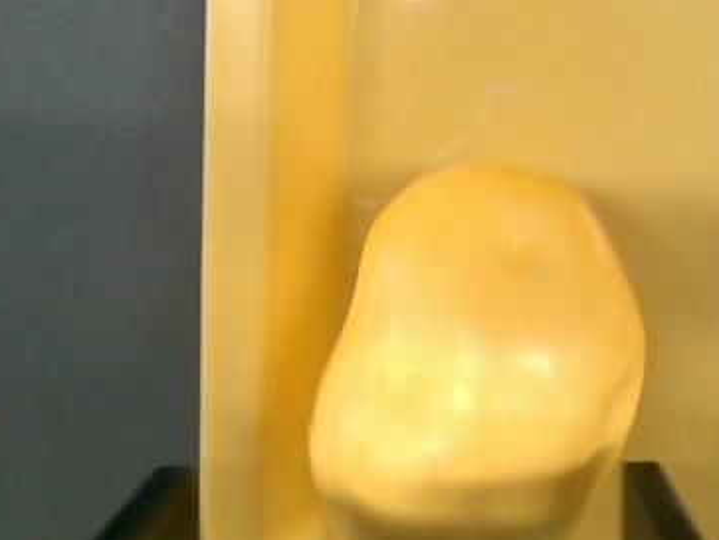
Prompt: Tell me the distance from the viewpoint to the yellow-orange potato at x=484, y=341. Tell me briefly. If something is missing from the image, reply missing.
Response: Its depth is about 14.8 cm.

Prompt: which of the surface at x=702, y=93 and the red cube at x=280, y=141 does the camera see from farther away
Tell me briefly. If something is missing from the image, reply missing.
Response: missing

